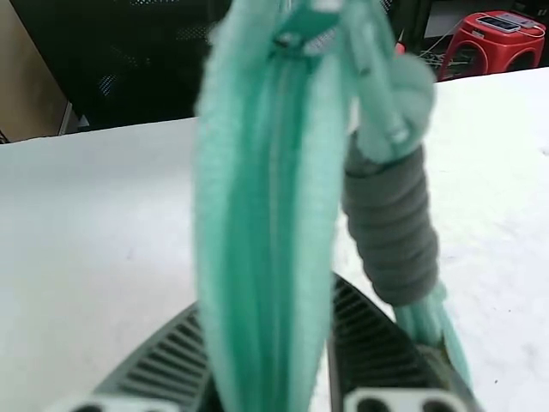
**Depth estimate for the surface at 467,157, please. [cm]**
38.4 centimeters

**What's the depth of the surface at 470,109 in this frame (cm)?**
45.0 centimeters

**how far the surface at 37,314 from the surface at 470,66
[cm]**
158.6 centimeters

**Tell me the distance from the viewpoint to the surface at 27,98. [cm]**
113.6 centimeters

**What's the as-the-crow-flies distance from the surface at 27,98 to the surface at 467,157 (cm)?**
121.6 centimeters

